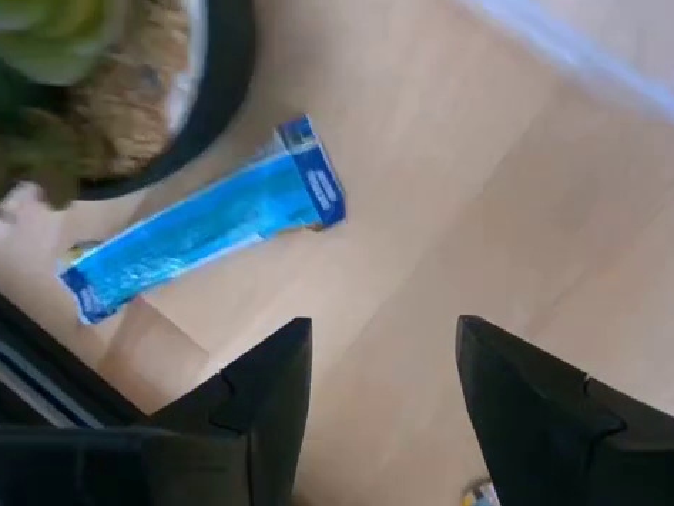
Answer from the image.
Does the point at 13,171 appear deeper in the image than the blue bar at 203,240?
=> no
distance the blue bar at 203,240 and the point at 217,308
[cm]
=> approximately 4.0cm
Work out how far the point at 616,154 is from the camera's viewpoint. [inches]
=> approximately 6.2in
